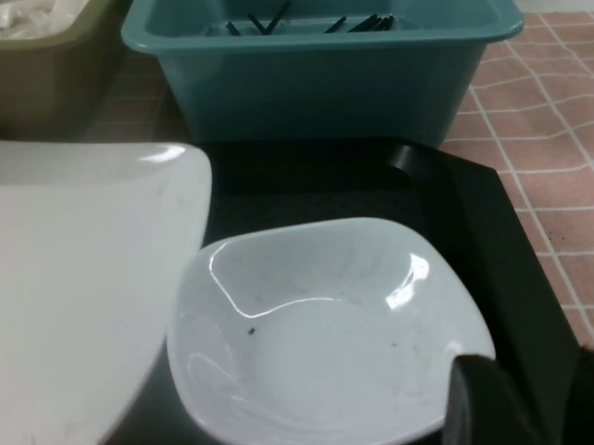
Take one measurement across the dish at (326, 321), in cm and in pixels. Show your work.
Real span ≈ 13.0 cm
Edges: (170, 366), (481, 317)
Apparent span = sqrt((481 - 170)^2 + (366 - 317)^2) = 315 px
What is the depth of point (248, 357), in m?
0.294
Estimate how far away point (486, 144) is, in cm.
43.1
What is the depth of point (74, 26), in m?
0.381
